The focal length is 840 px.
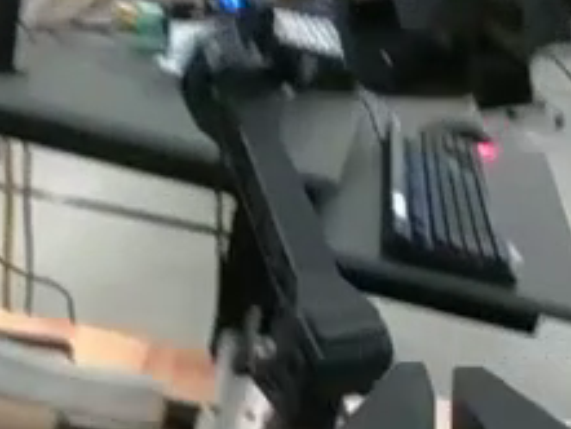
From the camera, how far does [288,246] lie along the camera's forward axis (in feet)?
2.065

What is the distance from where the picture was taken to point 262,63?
701 millimetres

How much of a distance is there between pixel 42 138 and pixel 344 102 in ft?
1.344

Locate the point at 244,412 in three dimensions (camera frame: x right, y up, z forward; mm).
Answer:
(-33, -168, 711)

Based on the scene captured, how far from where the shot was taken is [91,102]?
0.974 m

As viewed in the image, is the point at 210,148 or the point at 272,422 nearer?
the point at 272,422

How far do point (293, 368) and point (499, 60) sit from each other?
0.266 meters

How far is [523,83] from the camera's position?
472mm

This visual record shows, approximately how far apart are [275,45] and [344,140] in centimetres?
36.2

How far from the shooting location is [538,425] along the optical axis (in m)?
0.081

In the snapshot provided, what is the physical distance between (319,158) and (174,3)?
0.423 metres

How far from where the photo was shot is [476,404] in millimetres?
90

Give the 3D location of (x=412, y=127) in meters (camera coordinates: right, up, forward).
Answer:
(0.195, 0.131, 1.266)

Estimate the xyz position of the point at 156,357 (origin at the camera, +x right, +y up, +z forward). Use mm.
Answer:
(-119, -136, 799)

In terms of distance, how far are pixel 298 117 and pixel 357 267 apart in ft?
0.784

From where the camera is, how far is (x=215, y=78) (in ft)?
2.284

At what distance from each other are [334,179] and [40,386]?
0.573 metres

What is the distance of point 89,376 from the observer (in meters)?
0.387

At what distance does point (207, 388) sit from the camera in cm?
76.1
